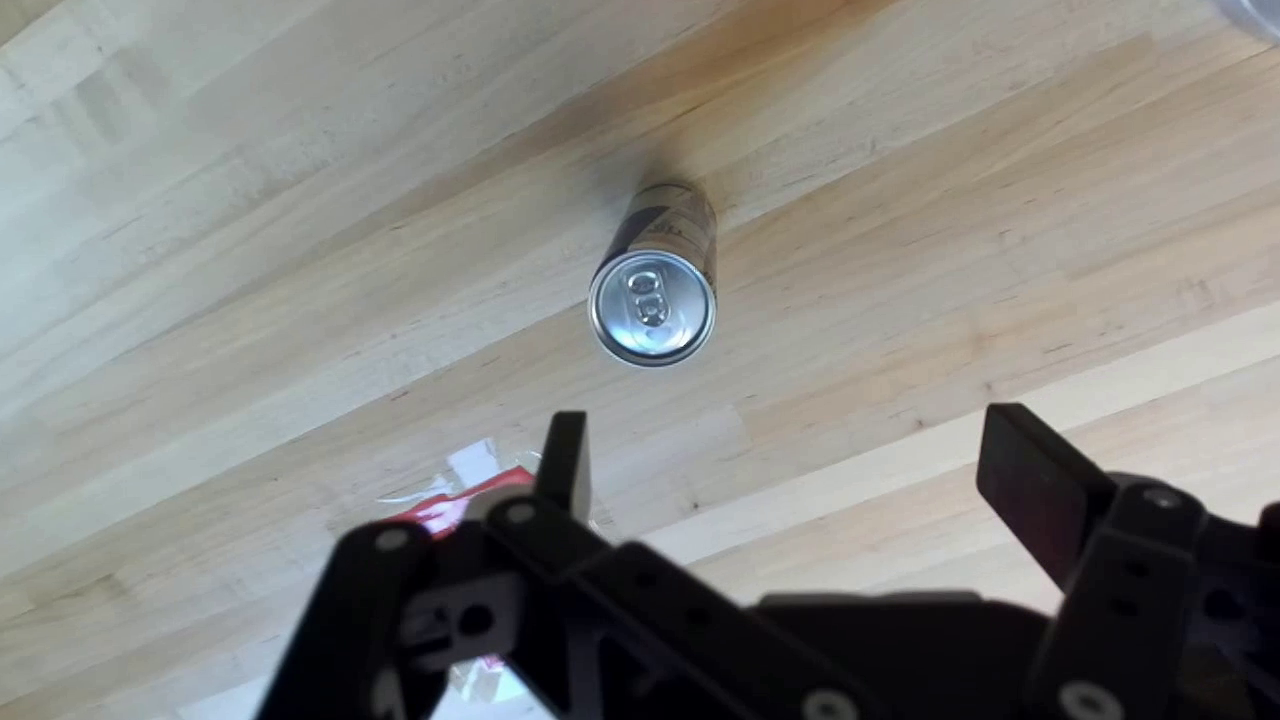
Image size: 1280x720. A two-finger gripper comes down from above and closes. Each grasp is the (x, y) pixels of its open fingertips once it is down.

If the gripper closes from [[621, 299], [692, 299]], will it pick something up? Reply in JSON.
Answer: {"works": false, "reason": "too_narrow"}

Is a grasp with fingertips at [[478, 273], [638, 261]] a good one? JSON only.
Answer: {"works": false, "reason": "finger_hits_object"}

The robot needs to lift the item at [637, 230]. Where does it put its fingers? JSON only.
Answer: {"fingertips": [[573, 266], [737, 305]]}

